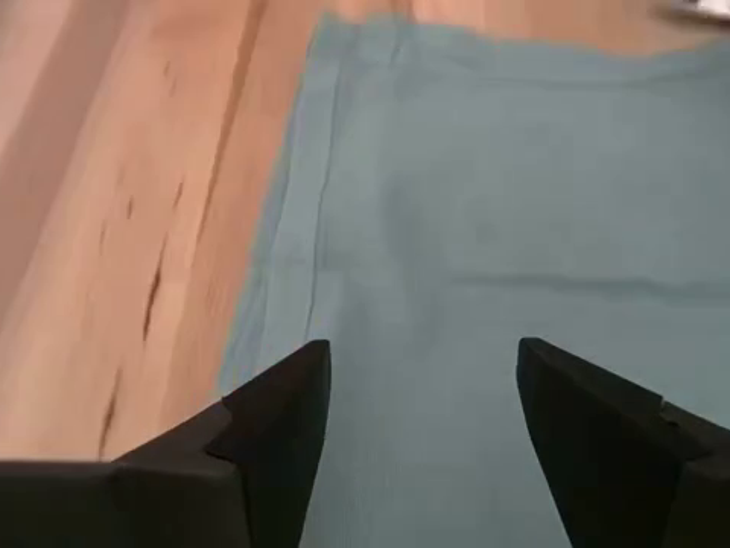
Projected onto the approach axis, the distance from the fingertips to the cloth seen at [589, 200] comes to 3 inches.
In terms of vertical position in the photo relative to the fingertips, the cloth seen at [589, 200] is further up.
